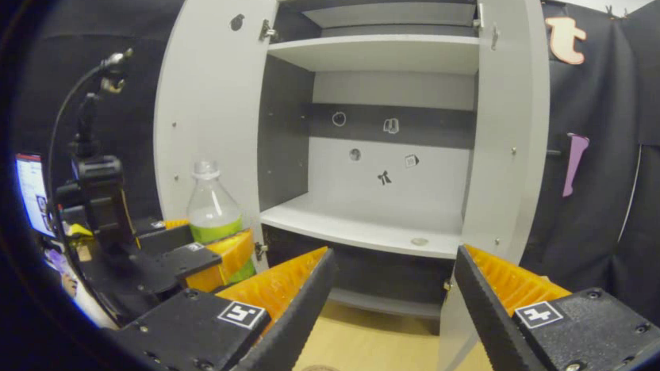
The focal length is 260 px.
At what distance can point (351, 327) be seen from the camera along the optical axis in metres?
0.64

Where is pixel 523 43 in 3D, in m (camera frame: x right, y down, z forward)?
(0.158, -0.136, 0.135)

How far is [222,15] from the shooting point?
1.108 ft

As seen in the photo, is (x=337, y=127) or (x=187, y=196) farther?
(x=337, y=127)

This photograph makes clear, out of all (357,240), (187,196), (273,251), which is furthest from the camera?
(273,251)

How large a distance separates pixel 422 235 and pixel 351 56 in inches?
19.88

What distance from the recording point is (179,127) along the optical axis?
362mm

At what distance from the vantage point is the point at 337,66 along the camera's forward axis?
2.094 feet

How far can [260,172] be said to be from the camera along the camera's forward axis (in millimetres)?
607

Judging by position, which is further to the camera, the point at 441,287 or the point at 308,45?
the point at 441,287

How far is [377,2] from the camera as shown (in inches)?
17.66

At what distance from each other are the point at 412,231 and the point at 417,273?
0.23m

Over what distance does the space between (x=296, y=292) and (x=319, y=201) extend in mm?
670

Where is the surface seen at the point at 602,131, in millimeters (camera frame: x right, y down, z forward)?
(1051, -199, 535)

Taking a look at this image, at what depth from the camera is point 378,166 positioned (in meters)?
0.75

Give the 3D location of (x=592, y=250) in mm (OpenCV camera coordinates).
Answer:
(1117, 410, 642)

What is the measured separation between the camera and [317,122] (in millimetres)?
802

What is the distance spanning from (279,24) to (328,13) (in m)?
0.16

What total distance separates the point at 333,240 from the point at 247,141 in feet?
1.01

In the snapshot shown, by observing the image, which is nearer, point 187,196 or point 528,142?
point 528,142

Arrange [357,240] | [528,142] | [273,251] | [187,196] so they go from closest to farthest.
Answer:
1. [528,142]
2. [187,196]
3. [357,240]
4. [273,251]

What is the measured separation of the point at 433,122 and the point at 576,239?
2.991 ft

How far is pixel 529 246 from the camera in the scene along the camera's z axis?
82.1cm
